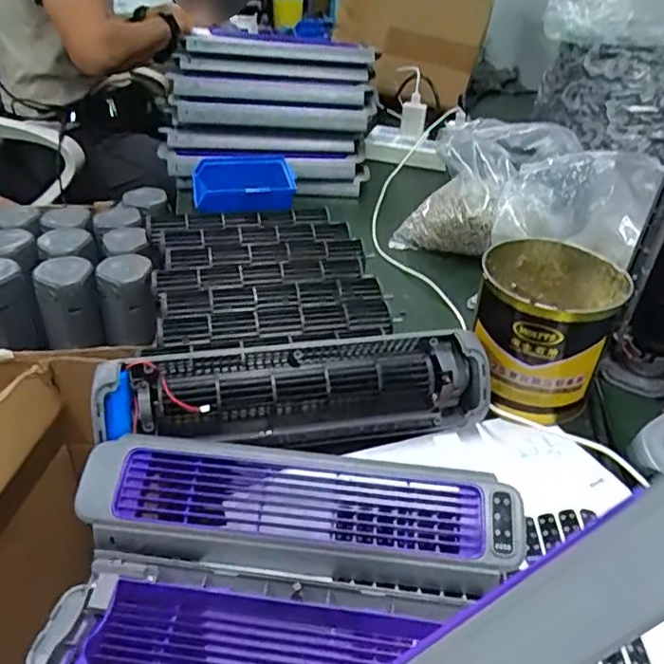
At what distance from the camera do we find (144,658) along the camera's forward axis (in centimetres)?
35.0

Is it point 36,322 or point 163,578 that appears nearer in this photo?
point 163,578

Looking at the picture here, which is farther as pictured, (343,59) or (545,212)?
(343,59)

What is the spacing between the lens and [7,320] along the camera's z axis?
0.809 m

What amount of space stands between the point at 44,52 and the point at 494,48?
1020 mm

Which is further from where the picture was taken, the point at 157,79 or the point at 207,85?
the point at 157,79

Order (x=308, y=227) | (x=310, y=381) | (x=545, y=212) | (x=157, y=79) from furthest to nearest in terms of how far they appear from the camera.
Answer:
1. (x=157, y=79)
2. (x=308, y=227)
3. (x=545, y=212)
4. (x=310, y=381)

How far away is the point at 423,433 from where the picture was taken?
50.9 cm

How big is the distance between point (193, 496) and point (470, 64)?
1008 mm

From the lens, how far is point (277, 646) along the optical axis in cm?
35.9

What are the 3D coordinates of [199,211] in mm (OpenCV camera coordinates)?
(-152, -139, 695)

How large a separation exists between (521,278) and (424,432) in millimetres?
180

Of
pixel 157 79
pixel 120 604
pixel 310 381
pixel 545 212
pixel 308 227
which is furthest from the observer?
pixel 157 79

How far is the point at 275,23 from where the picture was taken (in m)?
1.609

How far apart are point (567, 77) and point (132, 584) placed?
0.830 m

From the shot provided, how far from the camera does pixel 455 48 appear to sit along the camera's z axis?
1108 millimetres

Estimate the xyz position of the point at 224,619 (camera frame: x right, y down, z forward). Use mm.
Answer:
(-65, 173, 364)

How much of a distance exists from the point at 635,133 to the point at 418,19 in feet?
1.633

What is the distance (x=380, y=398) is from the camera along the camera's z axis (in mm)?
499

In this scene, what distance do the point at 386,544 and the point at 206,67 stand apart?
1.944 ft

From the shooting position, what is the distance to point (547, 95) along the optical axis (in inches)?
35.07

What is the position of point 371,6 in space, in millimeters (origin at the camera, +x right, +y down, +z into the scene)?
(75, -620, 1151)

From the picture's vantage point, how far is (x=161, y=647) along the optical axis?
0.354m
